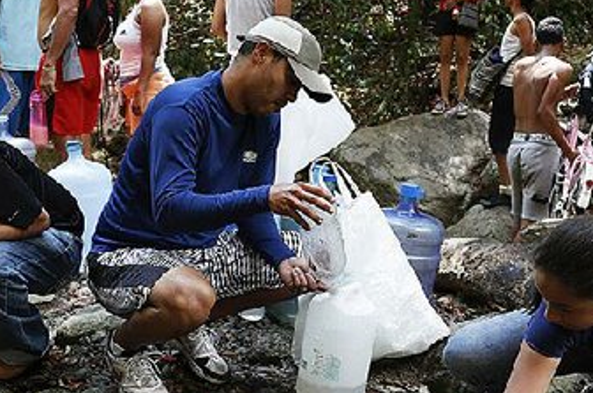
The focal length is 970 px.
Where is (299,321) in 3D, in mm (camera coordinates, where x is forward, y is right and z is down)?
(4017, 7, 521)

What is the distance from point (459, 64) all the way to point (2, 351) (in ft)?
21.1

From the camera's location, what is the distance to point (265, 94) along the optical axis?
136 inches

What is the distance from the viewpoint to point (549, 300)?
8.66ft

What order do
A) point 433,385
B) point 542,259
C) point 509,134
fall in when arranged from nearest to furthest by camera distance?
point 542,259 < point 433,385 < point 509,134

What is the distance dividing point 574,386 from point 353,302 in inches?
44.2

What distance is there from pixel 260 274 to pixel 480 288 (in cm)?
205

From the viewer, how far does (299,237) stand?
3.97 meters

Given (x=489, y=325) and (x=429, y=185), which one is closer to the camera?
(x=489, y=325)

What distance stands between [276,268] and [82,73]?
8.58ft

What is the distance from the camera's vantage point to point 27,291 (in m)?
3.57

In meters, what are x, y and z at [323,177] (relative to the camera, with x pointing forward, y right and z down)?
(4.12, 0.11, -0.08)

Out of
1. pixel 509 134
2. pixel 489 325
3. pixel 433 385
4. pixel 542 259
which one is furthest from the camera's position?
pixel 509 134

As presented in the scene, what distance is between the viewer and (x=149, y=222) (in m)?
3.66

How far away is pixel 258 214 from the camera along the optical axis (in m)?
3.45

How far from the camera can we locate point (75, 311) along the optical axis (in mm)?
4762

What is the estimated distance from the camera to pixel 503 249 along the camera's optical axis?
218 inches

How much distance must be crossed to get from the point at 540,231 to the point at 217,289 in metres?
2.69

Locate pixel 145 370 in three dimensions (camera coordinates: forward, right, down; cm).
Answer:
(363, -58, 67)

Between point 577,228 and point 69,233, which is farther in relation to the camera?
point 69,233

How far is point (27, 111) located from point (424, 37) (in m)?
5.31

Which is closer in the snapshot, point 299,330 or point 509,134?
point 299,330

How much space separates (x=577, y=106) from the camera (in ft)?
20.5
